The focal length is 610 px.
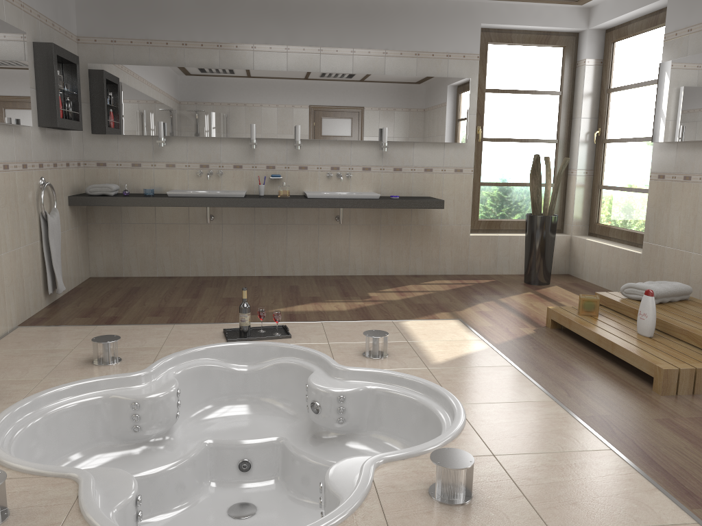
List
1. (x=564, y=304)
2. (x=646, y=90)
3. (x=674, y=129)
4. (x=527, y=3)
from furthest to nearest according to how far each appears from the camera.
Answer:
(x=527, y=3), (x=646, y=90), (x=564, y=304), (x=674, y=129)

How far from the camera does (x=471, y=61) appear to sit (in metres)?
5.77

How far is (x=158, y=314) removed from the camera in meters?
4.36

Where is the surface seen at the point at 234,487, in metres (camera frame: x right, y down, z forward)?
(-0.63, 1.21, 3.28)

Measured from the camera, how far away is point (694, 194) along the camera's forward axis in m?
4.42

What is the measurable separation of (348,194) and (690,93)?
9.00 feet

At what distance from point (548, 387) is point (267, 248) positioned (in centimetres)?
335

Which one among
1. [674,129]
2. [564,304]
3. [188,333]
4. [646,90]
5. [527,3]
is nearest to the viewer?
[188,333]

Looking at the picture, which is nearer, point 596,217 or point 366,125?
point 366,125

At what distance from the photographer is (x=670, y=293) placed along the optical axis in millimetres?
4033

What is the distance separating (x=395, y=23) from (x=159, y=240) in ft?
9.78

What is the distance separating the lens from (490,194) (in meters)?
6.21

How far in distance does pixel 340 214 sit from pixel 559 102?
8.41ft

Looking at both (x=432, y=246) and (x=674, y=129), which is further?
(x=432, y=246)

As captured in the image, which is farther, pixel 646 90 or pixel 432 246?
pixel 432 246

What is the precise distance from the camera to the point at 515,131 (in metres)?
6.14

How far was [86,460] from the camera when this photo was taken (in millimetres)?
2965

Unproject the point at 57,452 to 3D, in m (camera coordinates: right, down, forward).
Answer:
(-1.38, 0.89, 2.86)

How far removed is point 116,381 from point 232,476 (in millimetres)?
810

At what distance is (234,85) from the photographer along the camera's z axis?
545 centimetres

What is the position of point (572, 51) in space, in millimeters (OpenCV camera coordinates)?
(2199, -2104, 6047)

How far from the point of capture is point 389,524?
74.8 inches

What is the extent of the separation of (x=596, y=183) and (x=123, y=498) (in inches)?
210
